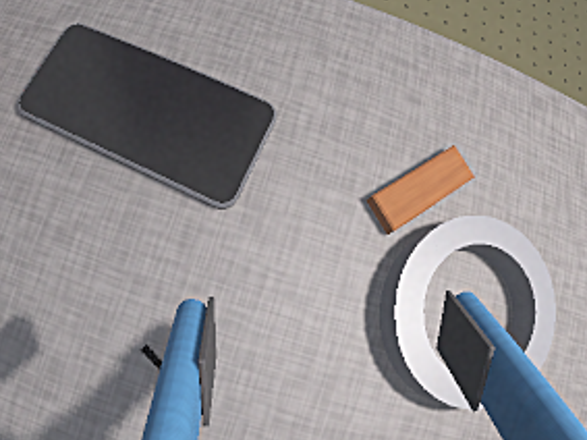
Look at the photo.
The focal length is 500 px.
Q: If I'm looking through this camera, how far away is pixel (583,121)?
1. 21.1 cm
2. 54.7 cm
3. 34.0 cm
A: 3
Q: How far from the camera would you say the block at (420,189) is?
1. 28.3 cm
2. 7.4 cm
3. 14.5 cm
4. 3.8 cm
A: 1
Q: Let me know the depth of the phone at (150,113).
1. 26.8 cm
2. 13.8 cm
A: 1
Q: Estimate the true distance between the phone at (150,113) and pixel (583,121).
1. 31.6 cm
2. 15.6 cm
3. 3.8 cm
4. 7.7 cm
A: 1
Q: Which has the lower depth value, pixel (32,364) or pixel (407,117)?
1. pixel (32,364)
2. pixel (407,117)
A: 1
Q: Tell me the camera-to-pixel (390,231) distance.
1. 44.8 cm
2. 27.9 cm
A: 2
